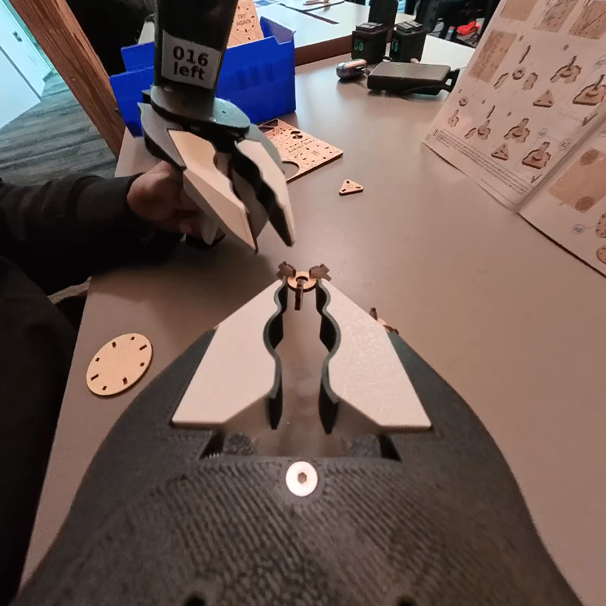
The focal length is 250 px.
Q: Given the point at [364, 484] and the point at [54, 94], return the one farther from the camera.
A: the point at [54, 94]
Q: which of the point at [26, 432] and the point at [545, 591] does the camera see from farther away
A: the point at [26, 432]
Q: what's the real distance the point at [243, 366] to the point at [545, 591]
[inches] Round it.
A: 3 inches
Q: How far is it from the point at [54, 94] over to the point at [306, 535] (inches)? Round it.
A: 226 inches
